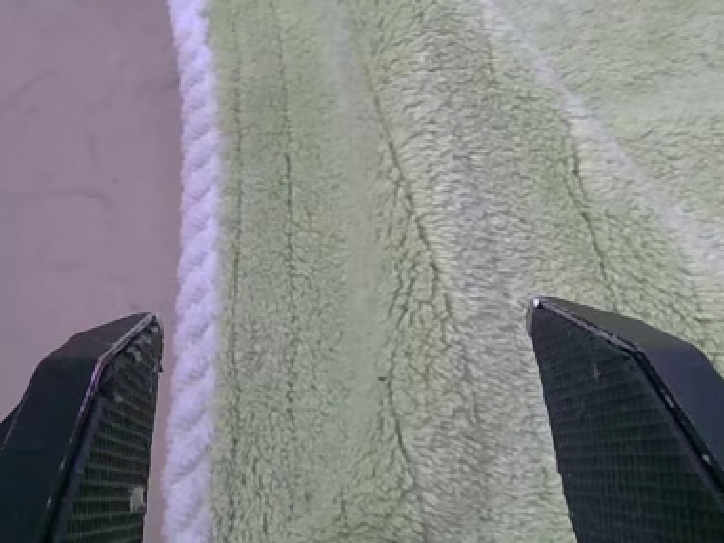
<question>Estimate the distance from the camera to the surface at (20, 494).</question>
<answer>6.0 centimeters</answer>
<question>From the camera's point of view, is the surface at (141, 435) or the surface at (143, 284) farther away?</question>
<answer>the surface at (143, 284)</answer>
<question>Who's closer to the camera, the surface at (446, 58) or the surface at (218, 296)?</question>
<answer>the surface at (218, 296)</answer>
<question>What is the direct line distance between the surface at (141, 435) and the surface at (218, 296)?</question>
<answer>7.1 centimeters</answer>
